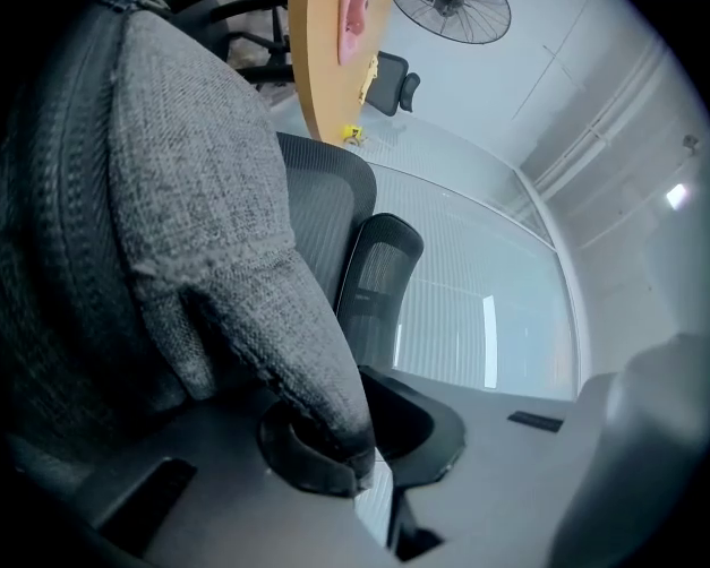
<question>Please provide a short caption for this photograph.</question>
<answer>Tilted wrist-camera view of an office</answer>
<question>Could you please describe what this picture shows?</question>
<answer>The picture shows a sideways, wide-angle view of a room with grey fabric close to the camera, dark mesh chairs, a wooden-topped table, a fan and a glass partition, with parts of a gripper at the bottom.</answer>
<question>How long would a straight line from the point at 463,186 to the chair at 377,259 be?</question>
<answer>93.1 centimeters</answer>
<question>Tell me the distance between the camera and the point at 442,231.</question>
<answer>63.9 centimeters</answer>
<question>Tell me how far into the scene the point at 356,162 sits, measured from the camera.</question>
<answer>25.5 centimeters</answer>
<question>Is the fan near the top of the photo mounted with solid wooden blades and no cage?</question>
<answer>No, the fan has a round wire cage.</answer>
